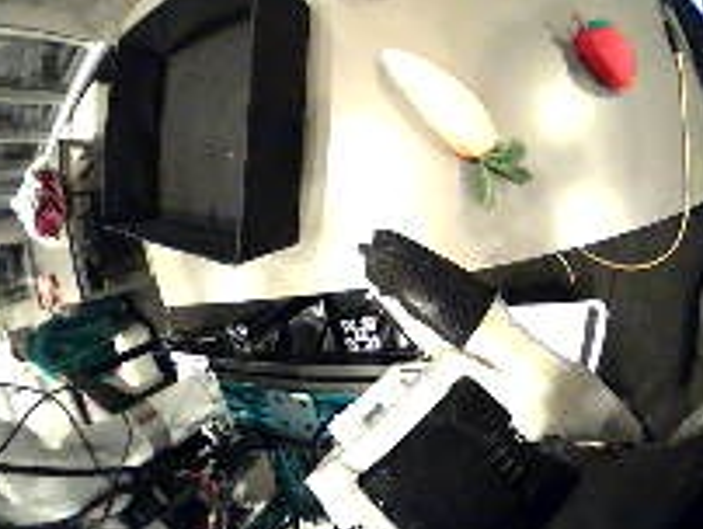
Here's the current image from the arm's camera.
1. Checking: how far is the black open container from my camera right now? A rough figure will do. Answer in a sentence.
The black open container appears at a camera distance of 282 mm.
